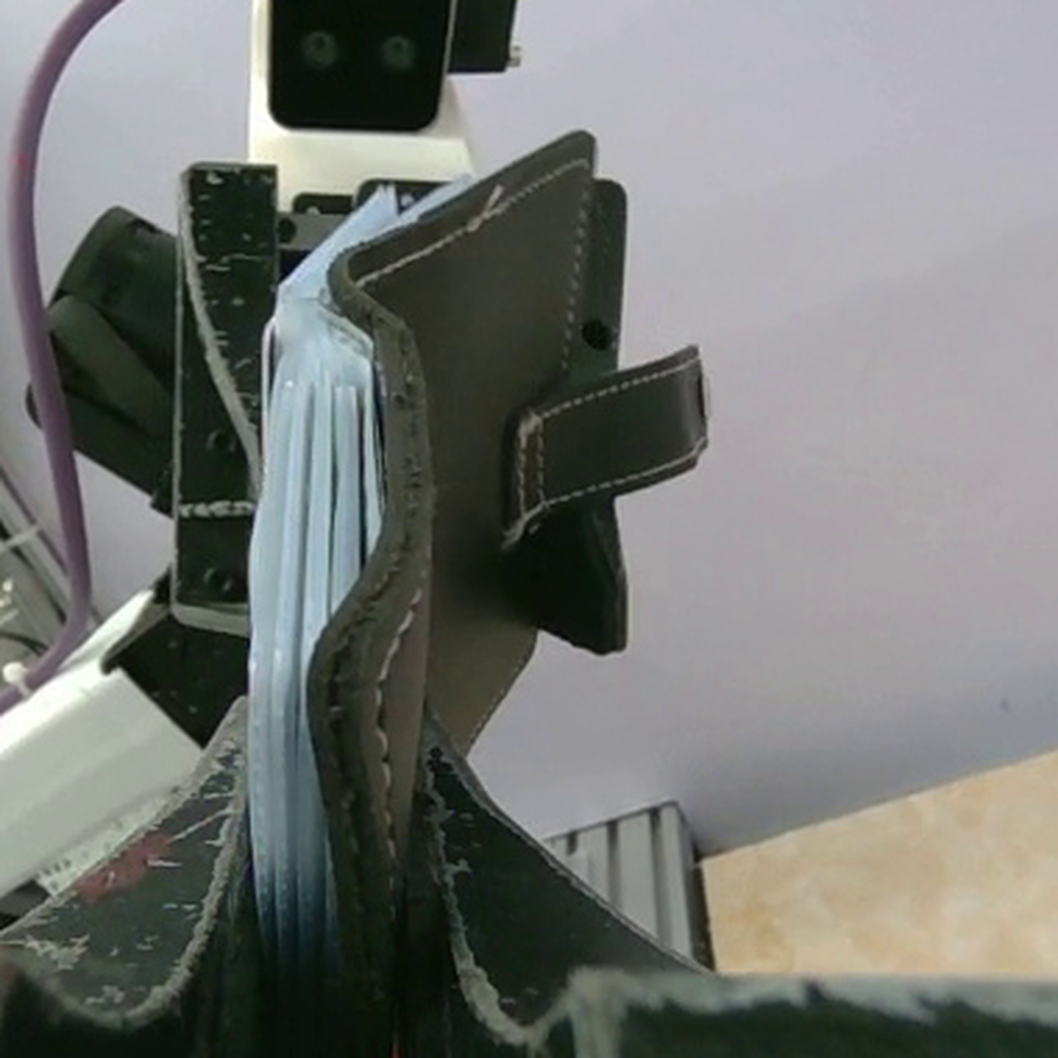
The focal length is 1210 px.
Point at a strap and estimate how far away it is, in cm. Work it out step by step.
Location: (611, 438)
Edges: (579, 392), (620, 492)
Span in pixels = sqrt((620 - 579)^2 + (492 - 392)^2) = 108 px
Physical span ≈ 2.0 cm
Depth = focal length * physical span / span in pixels = 1210 * 2.0 / 108 = 22.4 cm
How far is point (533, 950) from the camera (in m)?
0.076
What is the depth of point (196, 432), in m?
0.267
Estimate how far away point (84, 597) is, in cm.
42.7
